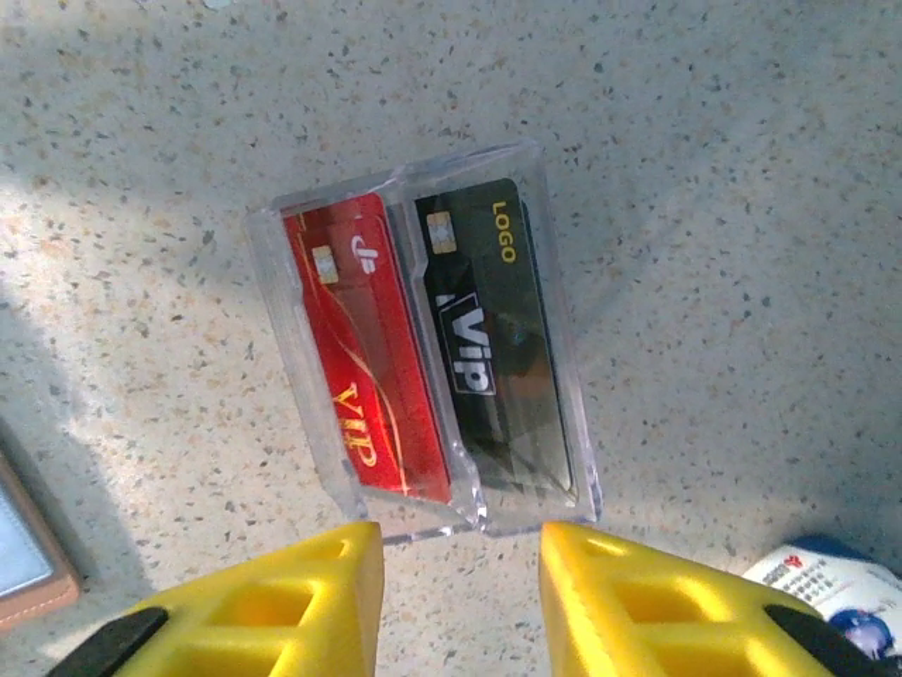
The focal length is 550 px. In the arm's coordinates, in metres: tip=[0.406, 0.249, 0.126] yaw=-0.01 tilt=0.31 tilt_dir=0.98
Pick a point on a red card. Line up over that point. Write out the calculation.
Red card: at (360, 353)
Going straight down, the gripper lands at: (420, 422)
Error right in the image ~ -0.015 m
Error up in the image ~ 0.018 m
Image right, in the arm's axes = (cos(yaw), sin(yaw)) = (cos(-0.01), sin(-0.01)) = (1.000, -0.010)
Image up, in the arm's axes = (-sin(yaw), cos(yaw)) = (0.010, 1.000)
Move = error right * image right + error up * image up = -0.015 * (1.000, -0.010) + 0.018 * (0.010, 1.000) = (-0.015, 0.018) m
New position = tip + move = (0.406, 0.249) + (-0.015, 0.018) = (0.391, 0.267) m
Length of the move = sqrt((-0.015)**2 + 0.018**2) = 0.023 m
Lined up already (within 0.02 m)? 0.023 >= 0.02, so no
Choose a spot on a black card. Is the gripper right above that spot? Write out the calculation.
Black card: at (501, 339)
Going straight down, the gripper lands at: (420, 422)
Error right in the image ~ 0.022 m
Error up in the image ~ 0.023 m
Image right, in the arm's axes = (cos(yaw), sin(yaw)) = (cos(-0.01), sin(-0.01)) = (1.000, -0.010)
Image up, in the arm's axes = (-sin(yaw), cos(yaw)) = (0.010, 1.000)
Move = error right * image right + error up * image up = 0.022 * (1.000, -0.010) + 0.023 * (0.010, 1.000) = (0.022, 0.023) m
New position = tip + move = (0.406, 0.249) + (0.022, 0.023) = (0.428, 0.272) m
Length of the move = sqrt(0.022**2 + 0.023**2) = 0.032 m
Lined up (within 0.02 m)? 0.032 >= 0.02, so no
